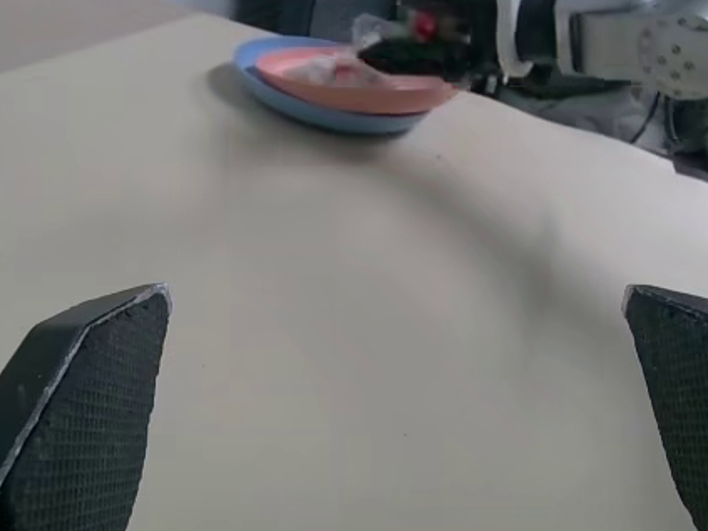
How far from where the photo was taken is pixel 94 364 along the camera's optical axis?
76mm

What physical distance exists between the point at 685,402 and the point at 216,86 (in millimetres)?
544

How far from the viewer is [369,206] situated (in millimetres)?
451

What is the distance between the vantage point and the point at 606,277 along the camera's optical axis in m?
0.443

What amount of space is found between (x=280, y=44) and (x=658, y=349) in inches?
23.95

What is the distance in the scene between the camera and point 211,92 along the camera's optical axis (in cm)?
55.8

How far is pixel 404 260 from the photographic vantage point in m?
0.403

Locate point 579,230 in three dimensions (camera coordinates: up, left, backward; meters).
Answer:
(0.026, -0.168, -0.493)

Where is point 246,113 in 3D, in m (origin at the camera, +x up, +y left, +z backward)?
(0.126, 0.089, -0.540)

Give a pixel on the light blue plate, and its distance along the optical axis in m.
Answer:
[305,114], 0.531 m

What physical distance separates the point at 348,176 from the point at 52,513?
42.9 cm

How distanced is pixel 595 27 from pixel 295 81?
0.733ft

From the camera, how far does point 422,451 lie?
0.277m

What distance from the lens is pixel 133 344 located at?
0.289ft

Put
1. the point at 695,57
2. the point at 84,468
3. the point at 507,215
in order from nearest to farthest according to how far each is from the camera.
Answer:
the point at 84,468
the point at 695,57
the point at 507,215

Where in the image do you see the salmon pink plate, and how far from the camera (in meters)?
[354, 79], 0.542 meters

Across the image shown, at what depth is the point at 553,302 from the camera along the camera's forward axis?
40.1 centimetres

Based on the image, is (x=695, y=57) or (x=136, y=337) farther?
(x=695, y=57)

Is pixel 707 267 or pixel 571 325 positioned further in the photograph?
pixel 707 267
